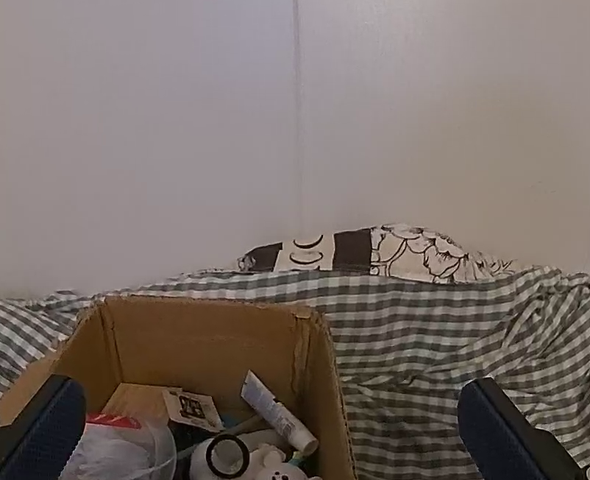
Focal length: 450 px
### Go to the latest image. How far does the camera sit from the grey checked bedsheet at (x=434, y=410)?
The camera is separated from the grey checked bedsheet at (x=434, y=410) by 0.447 meters.

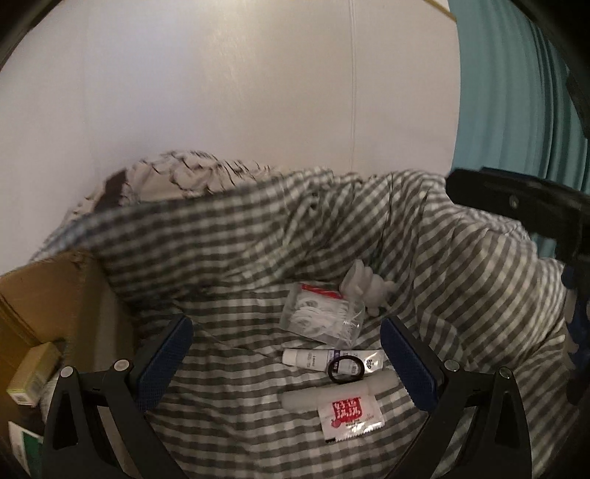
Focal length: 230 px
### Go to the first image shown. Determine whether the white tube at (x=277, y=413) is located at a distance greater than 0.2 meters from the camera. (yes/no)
yes

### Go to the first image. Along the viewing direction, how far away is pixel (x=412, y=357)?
The distance from the camera to pixel (x=412, y=357) comes out to 0.453 meters.

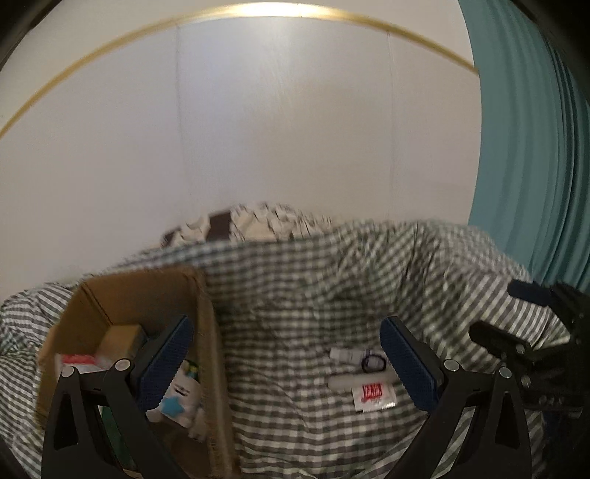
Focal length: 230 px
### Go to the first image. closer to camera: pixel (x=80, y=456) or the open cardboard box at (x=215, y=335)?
Of pixel (x=80, y=456) and the open cardboard box at (x=215, y=335), the camera is closer to pixel (x=80, y=456).

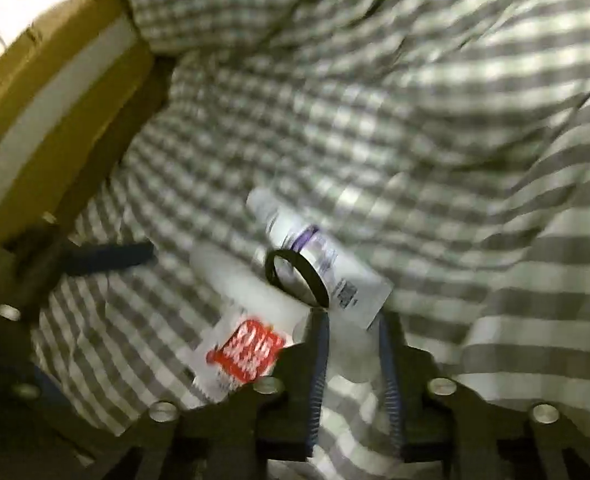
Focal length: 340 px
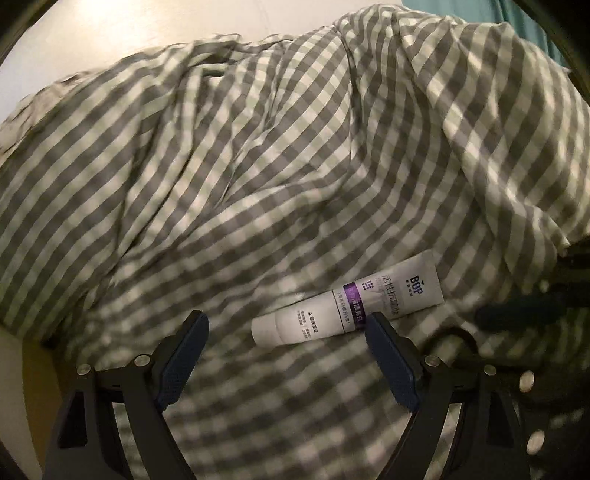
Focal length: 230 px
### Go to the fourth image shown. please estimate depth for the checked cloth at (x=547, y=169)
From where the picture was taken, the checked cloth at (x=547, y=169) is about 0.128 meters away.

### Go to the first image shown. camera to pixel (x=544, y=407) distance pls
Pixel (x=544, y=407) sits 0.425 meters from the camera.

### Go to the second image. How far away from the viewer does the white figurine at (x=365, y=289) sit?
The white figurine at (x=365, y=289) has a depth from the camera of 0.265 meters.

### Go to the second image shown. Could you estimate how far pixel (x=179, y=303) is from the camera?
The camera is separated from pixel (x=179, y=303) by 0.261 meters.

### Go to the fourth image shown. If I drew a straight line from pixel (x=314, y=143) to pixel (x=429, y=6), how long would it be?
Measured in 3D, the distance from pixel (x=314, y=143) to pixel (x=429, y=6) is 0.115 meters.

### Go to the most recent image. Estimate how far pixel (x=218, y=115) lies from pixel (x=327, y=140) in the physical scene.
Measured point to point, pixel (x=327, y=140) and pixel (x=218, y=115) are 0.102 meters apart.

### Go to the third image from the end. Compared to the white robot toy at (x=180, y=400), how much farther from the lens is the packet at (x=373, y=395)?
The depth offset of the packet at (x=373, y=395) relative to the white robot toy at (x=180, y=400) is 0.070 meters.

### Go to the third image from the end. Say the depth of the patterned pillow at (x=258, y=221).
The range from the camera to the patterned pillow at (x=258, y=221) is 0.306 meters.

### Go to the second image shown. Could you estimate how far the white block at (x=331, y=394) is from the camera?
The depth at the white block at (x=331, y=394) is 0.188 meters.

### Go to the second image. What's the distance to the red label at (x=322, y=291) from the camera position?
The red label at (x=322, y=291) lies at roughly 0.249 meters from the camera.

